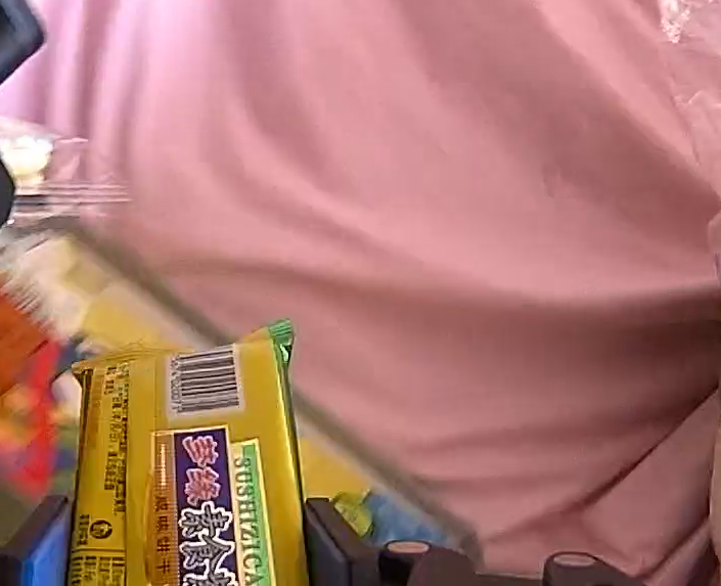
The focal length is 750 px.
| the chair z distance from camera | Not visible. |
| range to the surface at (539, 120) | 0.52 meters. |
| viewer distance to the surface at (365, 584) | 0.10 meters. |
